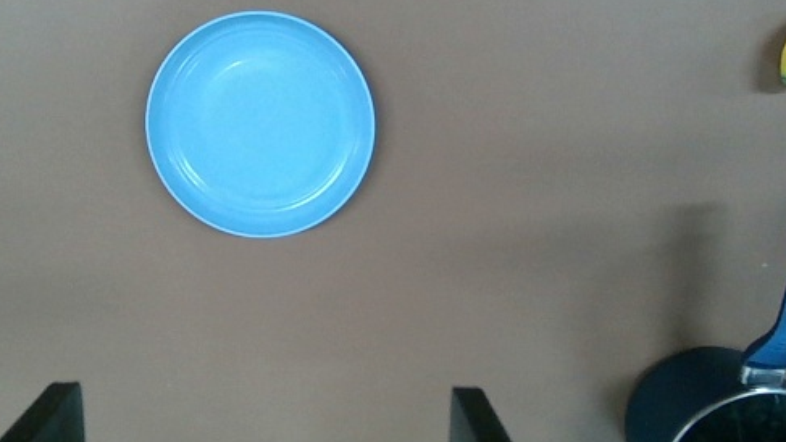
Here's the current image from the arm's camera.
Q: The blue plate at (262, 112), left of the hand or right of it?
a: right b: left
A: b
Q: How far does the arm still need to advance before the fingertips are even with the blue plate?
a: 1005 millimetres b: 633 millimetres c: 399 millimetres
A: c
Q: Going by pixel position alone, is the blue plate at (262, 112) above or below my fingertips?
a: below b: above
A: b
